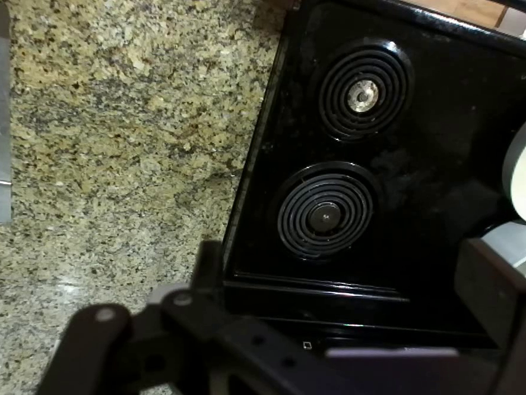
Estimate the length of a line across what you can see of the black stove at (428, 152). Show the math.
True size ~ 59.8 cm
Edges: (370, 342), (469, 24)
Size in pixels = sqrt((469 - 370)**2 + (342 - 24)**2) = 333 px
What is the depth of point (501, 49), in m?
0.694
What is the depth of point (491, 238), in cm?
91.7
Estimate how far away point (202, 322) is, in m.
0.105
